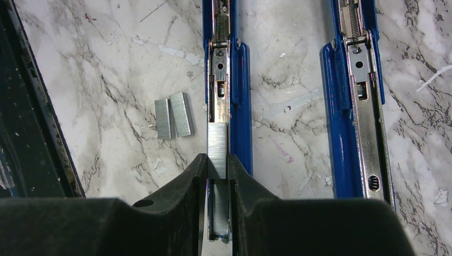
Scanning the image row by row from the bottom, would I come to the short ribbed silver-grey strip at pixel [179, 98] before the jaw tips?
No.
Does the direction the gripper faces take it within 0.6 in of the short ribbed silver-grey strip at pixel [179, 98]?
no
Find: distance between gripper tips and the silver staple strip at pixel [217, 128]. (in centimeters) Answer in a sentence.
The silver staple strip at pixel [217, 128] lies roughly 2.0 cm from the fingertips.
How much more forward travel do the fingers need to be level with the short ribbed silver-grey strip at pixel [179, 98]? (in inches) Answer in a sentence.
In the pointing direction, the distance still to close between the jaws and the short ribbed silver-grey strip at pixel [179, 98] is 2.3 in.
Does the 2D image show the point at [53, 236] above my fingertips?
No.
